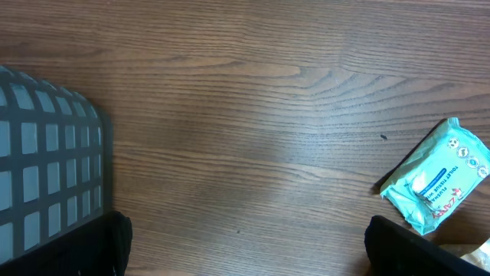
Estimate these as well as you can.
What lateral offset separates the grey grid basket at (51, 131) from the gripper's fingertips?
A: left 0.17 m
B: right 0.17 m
A
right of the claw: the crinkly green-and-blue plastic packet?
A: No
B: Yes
B
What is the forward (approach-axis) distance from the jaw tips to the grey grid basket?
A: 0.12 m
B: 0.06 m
A
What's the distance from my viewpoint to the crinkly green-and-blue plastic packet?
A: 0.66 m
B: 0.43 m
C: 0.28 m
C
